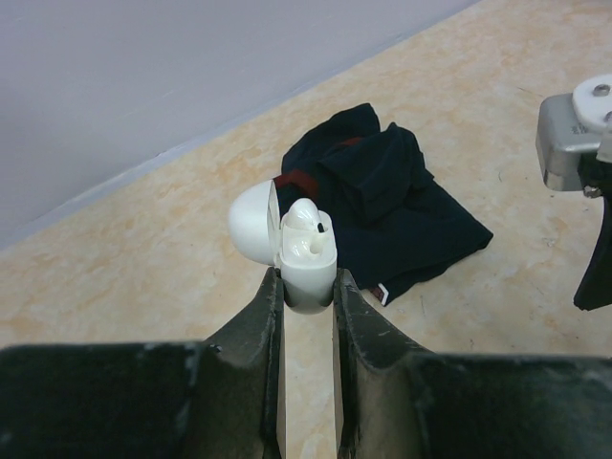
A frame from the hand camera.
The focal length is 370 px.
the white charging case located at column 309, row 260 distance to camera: 12.5 centimetres.
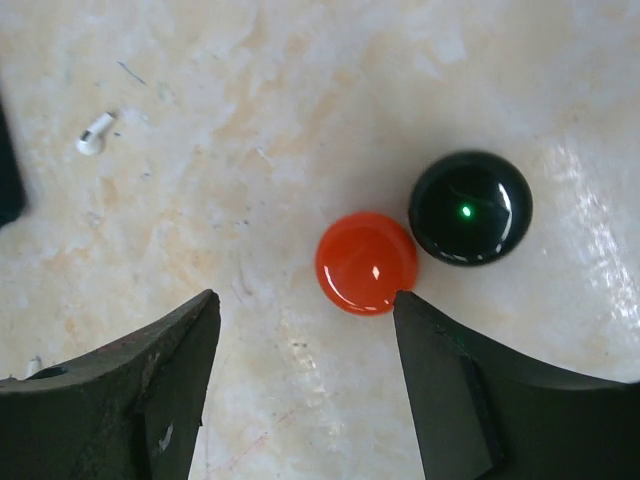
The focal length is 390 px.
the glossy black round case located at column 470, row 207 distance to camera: 15.6 centimetres.
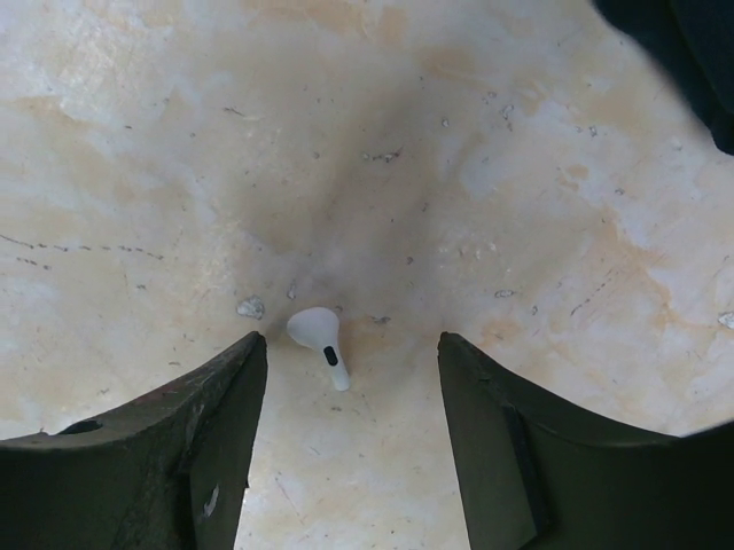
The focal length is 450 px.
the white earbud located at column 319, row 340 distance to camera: 15.4 centimetres.
